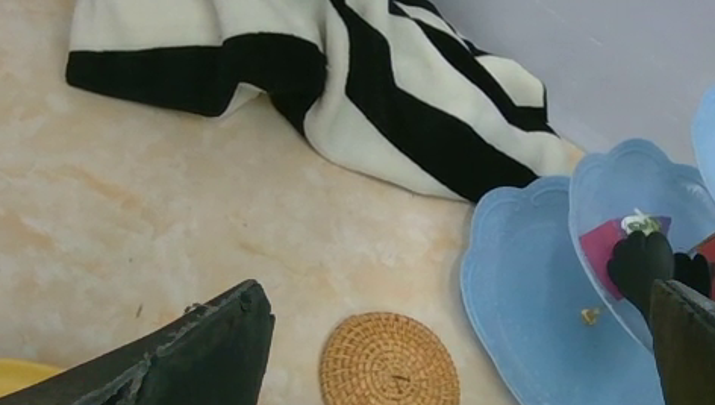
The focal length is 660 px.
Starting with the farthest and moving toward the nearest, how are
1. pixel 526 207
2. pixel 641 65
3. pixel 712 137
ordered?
pixel 641 65
pixel 526 207
pixel 712 137

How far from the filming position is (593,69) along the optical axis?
0.646 metres

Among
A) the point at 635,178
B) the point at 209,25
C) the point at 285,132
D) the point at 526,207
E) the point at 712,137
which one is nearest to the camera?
the point at 712,137

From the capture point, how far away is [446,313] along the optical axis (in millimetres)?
484

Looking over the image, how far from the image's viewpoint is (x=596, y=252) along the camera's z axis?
0.410 metres

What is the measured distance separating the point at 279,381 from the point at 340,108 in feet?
0.689

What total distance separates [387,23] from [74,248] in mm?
278

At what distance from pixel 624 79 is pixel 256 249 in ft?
1.365

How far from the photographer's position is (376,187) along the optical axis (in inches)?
20.75

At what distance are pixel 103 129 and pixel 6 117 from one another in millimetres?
54

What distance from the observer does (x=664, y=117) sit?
64.7 centimetres

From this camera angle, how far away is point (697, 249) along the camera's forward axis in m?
0.463

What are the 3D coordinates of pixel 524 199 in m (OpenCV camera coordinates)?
(0.147, -0.003, 0.560)

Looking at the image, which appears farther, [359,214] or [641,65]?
[641,65]

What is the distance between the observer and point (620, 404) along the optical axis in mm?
489

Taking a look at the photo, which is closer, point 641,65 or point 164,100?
point 164,100

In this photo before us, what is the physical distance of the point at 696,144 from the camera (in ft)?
1.173

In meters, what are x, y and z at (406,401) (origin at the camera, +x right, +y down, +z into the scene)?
(0.033, 0.130, 0.427)

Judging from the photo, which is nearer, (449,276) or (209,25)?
(209,25)

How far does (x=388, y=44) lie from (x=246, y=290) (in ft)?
1.328

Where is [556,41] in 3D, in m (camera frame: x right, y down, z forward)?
(0.202, -0.163, 0.643)

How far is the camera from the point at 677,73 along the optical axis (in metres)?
0.613

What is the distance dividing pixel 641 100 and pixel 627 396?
312mm
